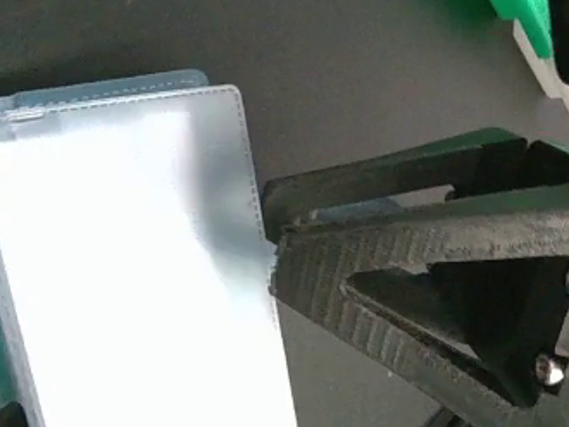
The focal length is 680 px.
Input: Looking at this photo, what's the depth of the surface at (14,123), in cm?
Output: about 13.2 centimetres
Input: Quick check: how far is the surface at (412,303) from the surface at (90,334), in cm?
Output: about 6.8 centimetres
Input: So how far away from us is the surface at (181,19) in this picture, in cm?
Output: about 18.3 centimetres
